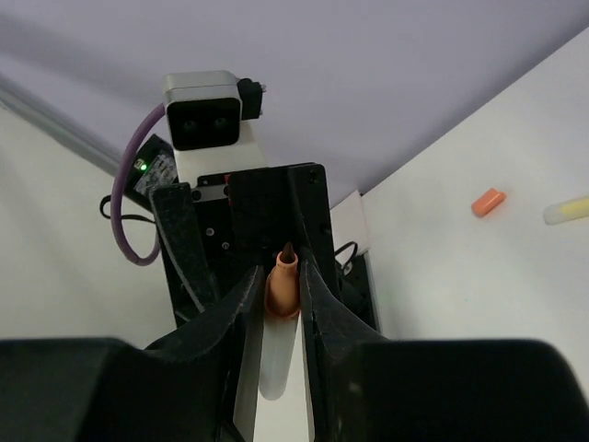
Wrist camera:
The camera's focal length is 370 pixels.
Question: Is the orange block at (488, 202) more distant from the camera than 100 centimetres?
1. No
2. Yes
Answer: 1. No

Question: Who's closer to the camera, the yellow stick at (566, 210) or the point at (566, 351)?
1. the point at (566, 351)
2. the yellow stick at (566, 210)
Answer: 1. the point at (566, 351)

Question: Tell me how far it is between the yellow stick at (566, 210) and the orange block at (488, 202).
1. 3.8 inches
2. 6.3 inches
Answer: 1. 3.8 inches

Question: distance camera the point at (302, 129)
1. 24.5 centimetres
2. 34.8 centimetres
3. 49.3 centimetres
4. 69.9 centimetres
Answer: 4. 69.9 centimetres

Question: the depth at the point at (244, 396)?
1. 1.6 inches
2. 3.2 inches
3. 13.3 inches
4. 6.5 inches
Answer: 2. 3.2 inches

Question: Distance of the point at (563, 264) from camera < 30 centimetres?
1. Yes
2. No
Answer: 2. No

